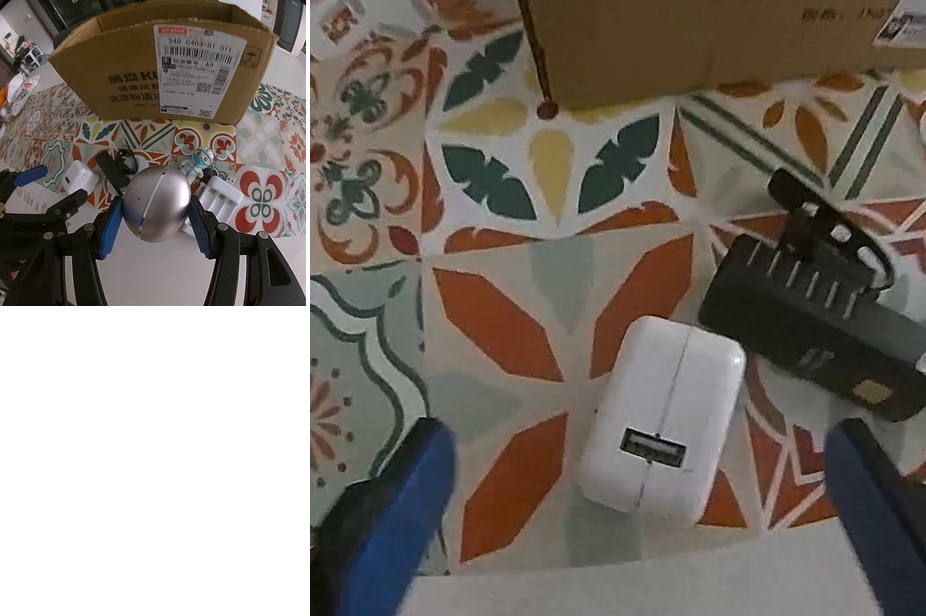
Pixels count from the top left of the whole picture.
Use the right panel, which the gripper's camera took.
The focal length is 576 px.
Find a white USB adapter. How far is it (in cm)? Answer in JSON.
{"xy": [663, 425], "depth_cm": 11.9}
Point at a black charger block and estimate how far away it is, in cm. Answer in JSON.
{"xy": [822, 342], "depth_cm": 14.6}
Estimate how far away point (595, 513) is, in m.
0.154
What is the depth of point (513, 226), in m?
0.184
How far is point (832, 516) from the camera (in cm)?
15.4
